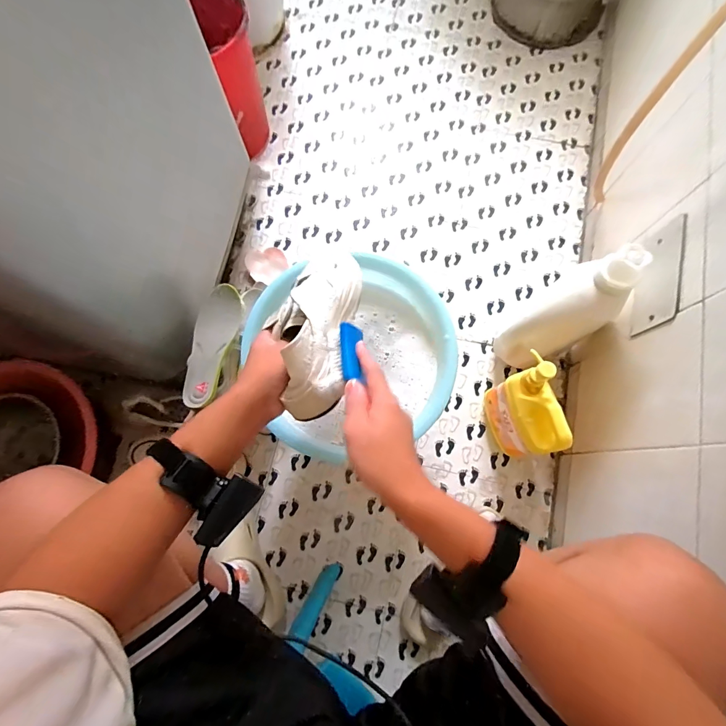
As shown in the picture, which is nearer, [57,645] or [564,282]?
[57,645]

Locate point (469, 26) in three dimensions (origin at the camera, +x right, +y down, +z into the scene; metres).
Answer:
(0.311, -0.966, 1.137)

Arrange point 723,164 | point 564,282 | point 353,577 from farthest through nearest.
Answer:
point 564,282 → point 353,577 → point 723,164

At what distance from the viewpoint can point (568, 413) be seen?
816 mm

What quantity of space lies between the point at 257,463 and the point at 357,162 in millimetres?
818

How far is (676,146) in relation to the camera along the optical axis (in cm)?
65.4

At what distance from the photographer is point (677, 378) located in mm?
536

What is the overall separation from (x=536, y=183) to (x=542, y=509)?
2.648ft

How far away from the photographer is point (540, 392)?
63.9 centimetres

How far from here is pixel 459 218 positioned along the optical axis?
38.32 inches

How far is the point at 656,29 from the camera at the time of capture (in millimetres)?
827

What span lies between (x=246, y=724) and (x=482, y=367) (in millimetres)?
733

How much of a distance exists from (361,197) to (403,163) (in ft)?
0.488

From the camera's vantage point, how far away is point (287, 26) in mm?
1142

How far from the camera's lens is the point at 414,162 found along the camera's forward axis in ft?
3.333

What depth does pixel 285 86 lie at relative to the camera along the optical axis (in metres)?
1.097

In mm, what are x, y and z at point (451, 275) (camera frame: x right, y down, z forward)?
(221, -211, 933)

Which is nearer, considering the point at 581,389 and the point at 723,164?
the point at 723,164

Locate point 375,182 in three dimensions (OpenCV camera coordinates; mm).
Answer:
(34, -467, 1003)

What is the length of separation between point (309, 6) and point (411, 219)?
761 millimetres

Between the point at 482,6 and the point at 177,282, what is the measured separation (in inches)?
47.57

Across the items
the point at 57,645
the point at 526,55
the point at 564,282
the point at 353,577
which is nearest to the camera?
the point at 57,645

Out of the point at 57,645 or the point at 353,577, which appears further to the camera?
the point at 353,577
